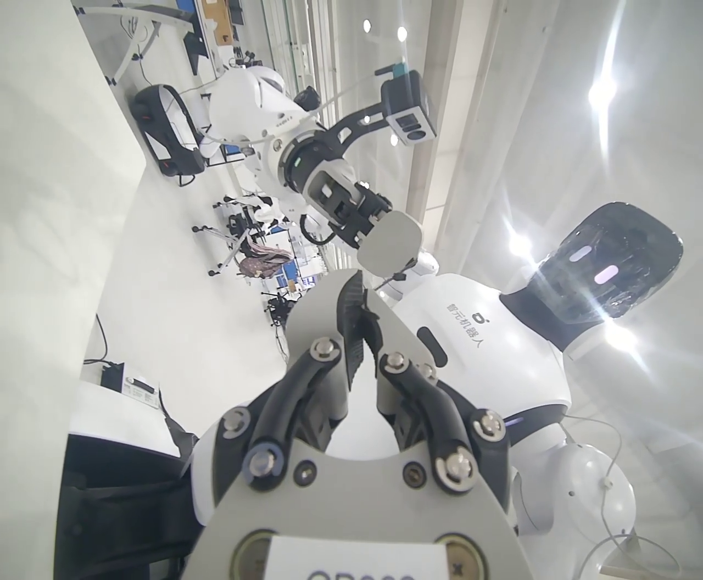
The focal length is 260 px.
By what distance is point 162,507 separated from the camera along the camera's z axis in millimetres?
605

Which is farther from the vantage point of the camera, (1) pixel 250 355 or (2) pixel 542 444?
(1) pixel 250 355

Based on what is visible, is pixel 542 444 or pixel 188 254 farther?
pixel 188 254

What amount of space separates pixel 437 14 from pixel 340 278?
218.40 inches

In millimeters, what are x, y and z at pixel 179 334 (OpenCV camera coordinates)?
(-1244, 313, 1785)

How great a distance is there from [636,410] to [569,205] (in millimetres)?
2988

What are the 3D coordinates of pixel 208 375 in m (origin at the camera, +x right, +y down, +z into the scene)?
(-1.174, 0.680, 2.028)

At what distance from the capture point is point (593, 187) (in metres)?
3.094

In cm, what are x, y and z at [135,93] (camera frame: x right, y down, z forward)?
(-178.7, -157.6, 195.0)

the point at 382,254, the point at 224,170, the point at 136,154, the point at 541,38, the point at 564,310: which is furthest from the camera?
the point at 224,170

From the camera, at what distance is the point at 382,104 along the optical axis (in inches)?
8.62

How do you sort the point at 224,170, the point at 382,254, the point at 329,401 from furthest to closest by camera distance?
1. the point at 224,170
2. the point at 382,254
3. the point at 329,401

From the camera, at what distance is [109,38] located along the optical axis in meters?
1.707

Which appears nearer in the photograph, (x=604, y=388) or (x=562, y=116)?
(x=562, y=116)

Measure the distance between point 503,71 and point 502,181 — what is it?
5.092ft

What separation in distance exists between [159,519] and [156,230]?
192.1cm

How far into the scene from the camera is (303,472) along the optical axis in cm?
6.1

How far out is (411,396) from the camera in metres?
0.076

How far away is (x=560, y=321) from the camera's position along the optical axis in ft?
1.462

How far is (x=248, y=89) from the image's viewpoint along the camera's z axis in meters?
0.250

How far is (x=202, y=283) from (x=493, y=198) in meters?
4.596

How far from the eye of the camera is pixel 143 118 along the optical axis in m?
1.869

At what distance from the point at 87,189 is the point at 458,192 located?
18.430 feet
